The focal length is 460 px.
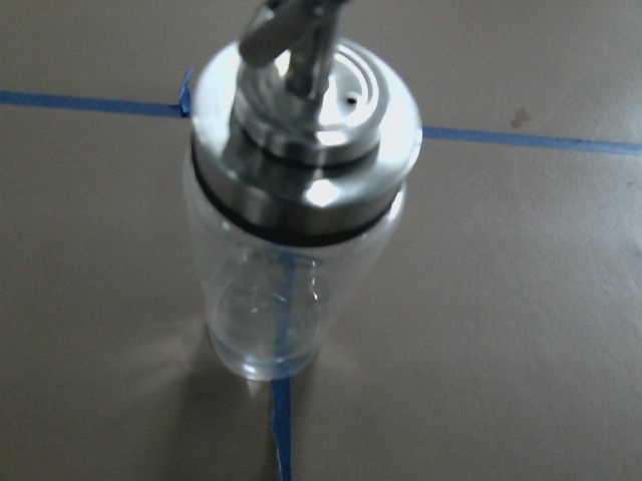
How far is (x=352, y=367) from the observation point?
24.6cm

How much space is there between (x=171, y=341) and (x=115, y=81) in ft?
0.570

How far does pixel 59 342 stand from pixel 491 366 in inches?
8.89

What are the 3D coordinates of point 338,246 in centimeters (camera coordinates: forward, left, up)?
(12.4, -0.4, -0.2)

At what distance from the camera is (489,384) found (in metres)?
0.256

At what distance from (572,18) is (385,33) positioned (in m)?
0.192

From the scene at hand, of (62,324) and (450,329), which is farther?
(450,329)

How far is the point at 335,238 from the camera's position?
12.0 cm

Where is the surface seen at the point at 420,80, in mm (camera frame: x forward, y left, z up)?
(349, -74, 119)

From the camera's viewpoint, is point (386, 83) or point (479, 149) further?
point (479, 149)

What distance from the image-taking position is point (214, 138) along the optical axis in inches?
4.20

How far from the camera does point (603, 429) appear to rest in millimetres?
257

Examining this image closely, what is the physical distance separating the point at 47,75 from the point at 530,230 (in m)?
0.325

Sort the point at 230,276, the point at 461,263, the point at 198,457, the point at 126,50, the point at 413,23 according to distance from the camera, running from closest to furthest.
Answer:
the point at 230,276, the point at 198,457, the point at 461,263, the point at 126,50, the point at 413,23

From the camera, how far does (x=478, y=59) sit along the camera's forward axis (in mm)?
372

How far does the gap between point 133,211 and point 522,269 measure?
0.237m

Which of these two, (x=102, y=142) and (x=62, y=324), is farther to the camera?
(x=102, y=142)

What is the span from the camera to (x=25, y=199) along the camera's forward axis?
0.251 meters

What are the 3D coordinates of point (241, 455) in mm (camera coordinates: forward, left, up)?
(217, 38, -102)

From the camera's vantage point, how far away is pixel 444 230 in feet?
0.966

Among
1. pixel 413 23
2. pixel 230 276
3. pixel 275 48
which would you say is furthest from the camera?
pixel 413 23

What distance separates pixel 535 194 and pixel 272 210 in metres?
0.267

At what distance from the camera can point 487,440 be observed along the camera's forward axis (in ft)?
0.795
